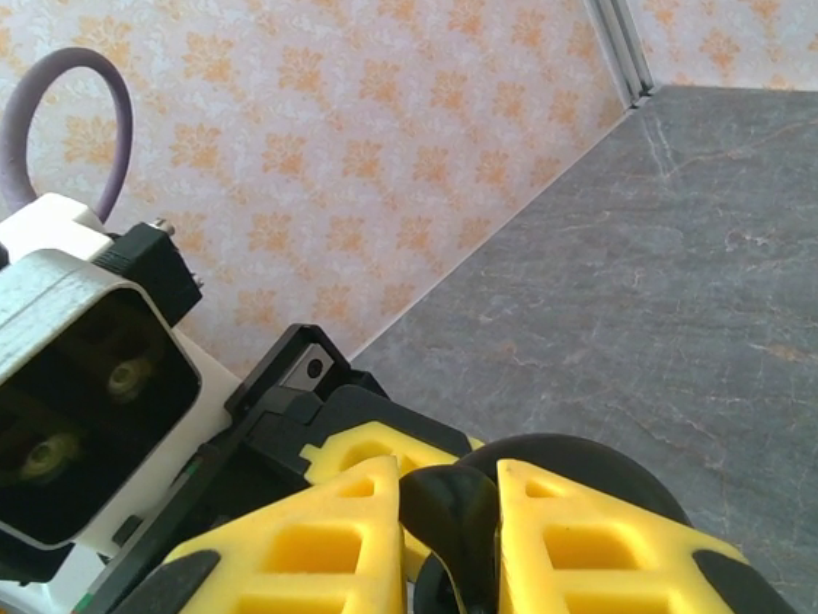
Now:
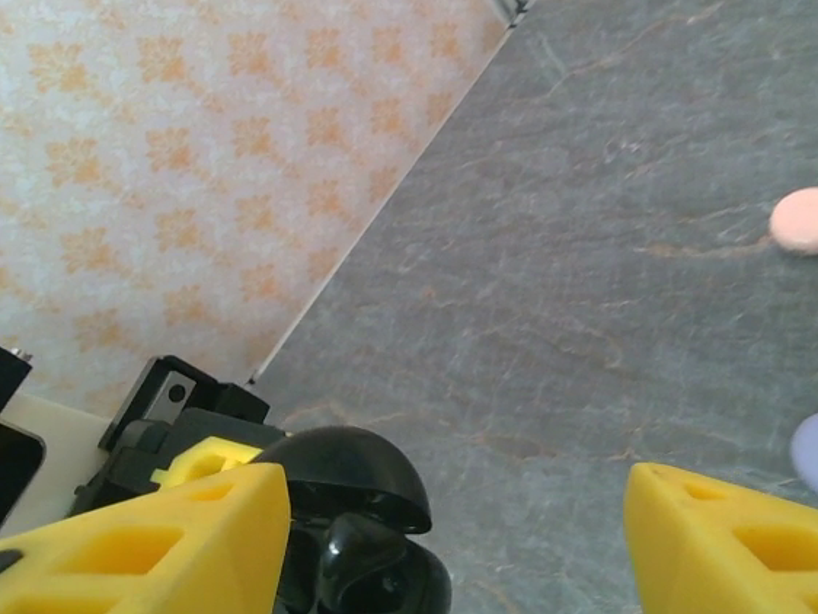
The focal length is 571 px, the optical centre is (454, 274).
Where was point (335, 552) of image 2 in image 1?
moved
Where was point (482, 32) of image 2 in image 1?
[601, 108]
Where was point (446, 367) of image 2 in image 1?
[517, 428]
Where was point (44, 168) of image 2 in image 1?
[168, 146]
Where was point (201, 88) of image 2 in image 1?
[328, 103]
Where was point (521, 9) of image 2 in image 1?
[645, 93]
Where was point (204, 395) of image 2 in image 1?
[336, 378]
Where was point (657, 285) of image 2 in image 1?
[775, 389]
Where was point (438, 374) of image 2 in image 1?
[507, 434]
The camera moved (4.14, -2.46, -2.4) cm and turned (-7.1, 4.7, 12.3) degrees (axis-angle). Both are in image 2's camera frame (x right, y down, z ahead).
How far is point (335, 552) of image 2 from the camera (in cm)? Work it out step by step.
Same point in image 1: it moved, so can't triangulate
Depth by eye ≈ 10.9 cm
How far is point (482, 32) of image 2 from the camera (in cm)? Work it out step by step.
Same point in image 1: (601, 108)
Lens distortion: small
Corrected for the turn = (601, 108) rotated by (7.1, -4.7, -12.3) degrees = (511, 8)
Parallax in x = 511 - 482 = 29 px
Pixels from centre = 511 - 454 = 57 px
Depth = (focal length * move right - pixels from centre * move ahead) / parallax = (571 * 4.14 - 57 * (-2.4)) / 29 = (2363.94 - (-136.8)) / 29 = 2500.74 / 29 = 86.2 cm
